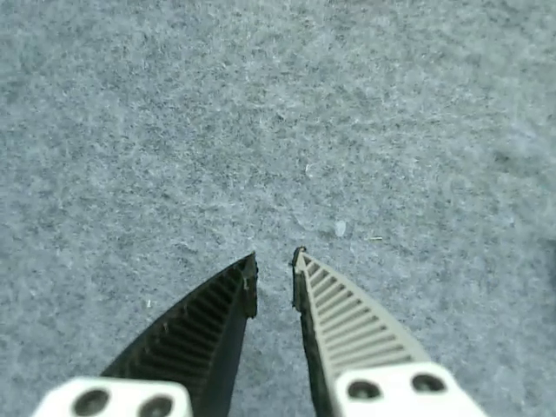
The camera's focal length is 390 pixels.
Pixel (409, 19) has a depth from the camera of 14 cm.
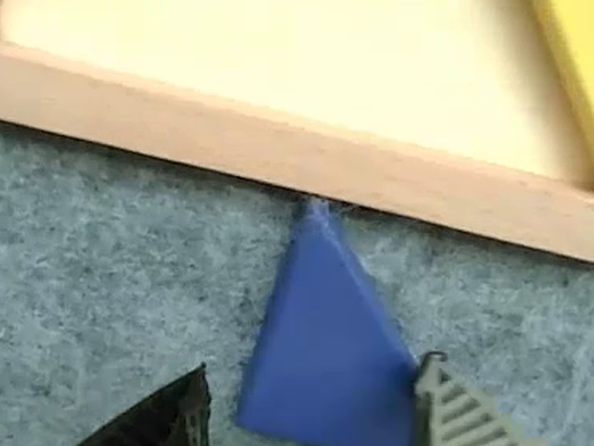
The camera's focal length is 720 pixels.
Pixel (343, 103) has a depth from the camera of 12 cm.
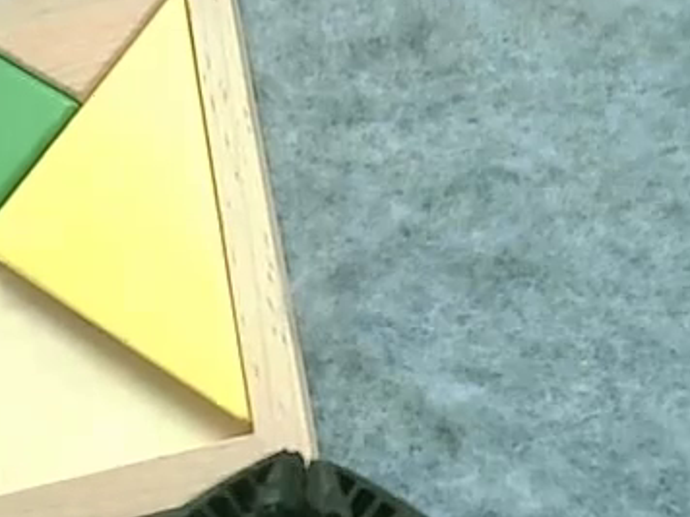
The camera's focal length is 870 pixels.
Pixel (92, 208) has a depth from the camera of 17 cm.
